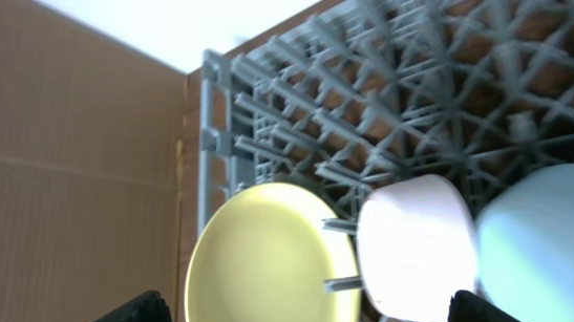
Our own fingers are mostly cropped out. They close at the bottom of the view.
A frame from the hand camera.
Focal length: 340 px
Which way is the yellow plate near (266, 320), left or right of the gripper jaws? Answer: Left
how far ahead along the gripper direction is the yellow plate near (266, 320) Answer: Approximately 5.7 inches
